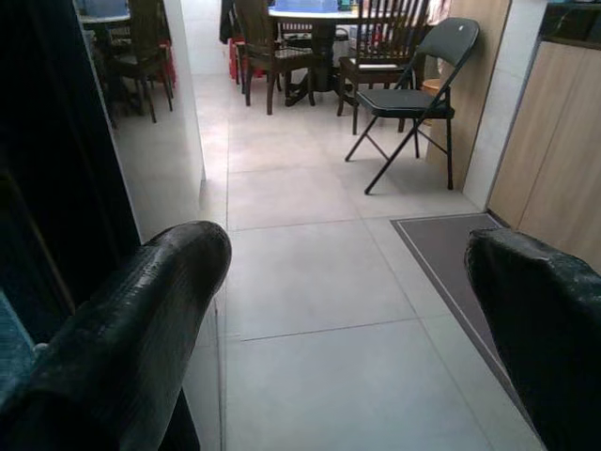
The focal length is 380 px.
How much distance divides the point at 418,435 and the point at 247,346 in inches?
18.47

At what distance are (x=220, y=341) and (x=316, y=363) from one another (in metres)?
0.274

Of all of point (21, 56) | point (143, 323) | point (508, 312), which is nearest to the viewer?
point (143, 323)

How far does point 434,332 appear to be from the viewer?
1.062 metres

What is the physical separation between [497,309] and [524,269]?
18 millimetres

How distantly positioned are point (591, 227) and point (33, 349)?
55.06 inches

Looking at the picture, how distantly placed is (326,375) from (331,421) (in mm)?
117

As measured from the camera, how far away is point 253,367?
3.195ft

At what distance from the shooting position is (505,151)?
1.478m

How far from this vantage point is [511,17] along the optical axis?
4.527ft

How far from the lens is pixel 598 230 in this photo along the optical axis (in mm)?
1131

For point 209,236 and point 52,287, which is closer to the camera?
point 209,236

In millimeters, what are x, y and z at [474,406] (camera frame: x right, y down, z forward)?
(403, 429, 874)

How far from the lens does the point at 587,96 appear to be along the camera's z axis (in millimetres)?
1124

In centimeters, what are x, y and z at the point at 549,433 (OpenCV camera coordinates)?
(5.1, 4.4, 7.8)

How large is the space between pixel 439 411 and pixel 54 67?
957 millimetres

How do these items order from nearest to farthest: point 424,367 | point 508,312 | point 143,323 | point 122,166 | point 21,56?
point 143,323
point 508,312
point 21,56
point 122,166
point 424,367

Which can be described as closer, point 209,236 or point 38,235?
point 209,236

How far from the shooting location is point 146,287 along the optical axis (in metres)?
0.066

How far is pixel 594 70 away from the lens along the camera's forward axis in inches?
43.19

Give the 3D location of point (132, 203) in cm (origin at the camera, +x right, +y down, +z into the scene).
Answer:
(-12.2, -1.3, 27.4)

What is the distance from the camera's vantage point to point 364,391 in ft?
3.001

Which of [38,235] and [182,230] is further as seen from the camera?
[38,235]
